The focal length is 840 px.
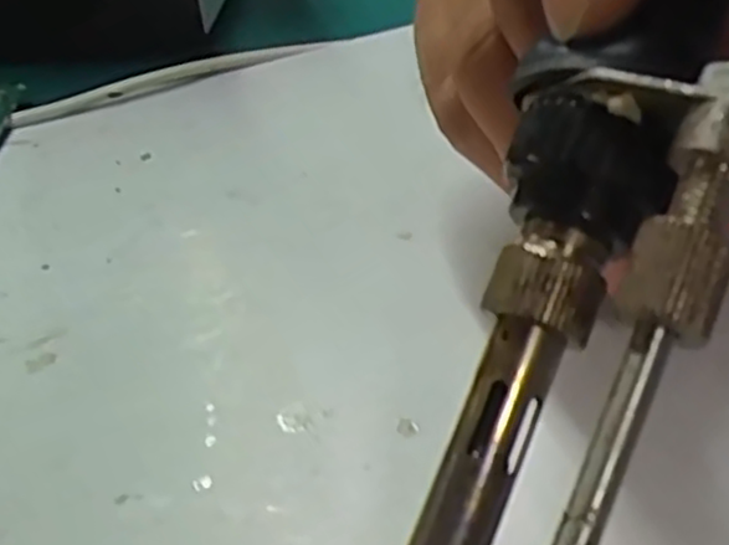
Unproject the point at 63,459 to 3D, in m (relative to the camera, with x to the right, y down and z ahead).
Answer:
(-0.046, 0.029, 0.135)

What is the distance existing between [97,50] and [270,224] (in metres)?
0.108

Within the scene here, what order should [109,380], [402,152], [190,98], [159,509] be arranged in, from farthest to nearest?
[190,98], [402,152], [109,380], [159,509]

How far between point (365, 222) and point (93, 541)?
8.6 centimetres

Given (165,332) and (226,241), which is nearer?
(165,332)

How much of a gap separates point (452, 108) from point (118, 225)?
0.086 m

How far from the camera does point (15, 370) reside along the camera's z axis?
15.3cm

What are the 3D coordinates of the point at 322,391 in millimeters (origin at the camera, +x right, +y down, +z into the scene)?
(-7, 20, 143)

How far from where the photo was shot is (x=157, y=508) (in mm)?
127

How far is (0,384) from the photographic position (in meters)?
0.151

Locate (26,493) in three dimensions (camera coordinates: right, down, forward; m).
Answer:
(-0.050, 0.033, 0.130)

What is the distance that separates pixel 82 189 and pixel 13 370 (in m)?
0.060

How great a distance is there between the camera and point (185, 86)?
23.7cm

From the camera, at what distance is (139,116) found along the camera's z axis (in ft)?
0.743

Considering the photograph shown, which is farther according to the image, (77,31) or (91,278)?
(77,31)

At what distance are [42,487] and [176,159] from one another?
9.7cm

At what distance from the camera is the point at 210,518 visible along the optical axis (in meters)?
0.124

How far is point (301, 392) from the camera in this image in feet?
0.469

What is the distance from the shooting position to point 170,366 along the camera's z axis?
0.495ft

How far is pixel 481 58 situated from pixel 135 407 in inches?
3.12

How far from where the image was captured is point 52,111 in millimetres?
227

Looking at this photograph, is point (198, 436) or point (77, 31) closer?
point (198, 436)

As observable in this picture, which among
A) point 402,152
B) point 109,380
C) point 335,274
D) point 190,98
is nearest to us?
point 109,380
